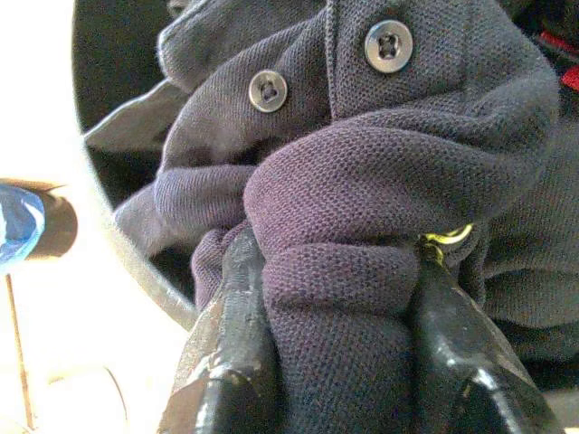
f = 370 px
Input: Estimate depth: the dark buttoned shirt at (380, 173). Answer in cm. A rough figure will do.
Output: 6 cm
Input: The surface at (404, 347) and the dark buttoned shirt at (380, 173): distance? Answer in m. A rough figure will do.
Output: 0.03 m
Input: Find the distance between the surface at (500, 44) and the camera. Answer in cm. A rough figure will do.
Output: 7 cm
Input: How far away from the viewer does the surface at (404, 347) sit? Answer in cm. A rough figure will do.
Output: 6 cm
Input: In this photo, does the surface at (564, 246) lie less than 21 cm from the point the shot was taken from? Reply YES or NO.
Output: YES
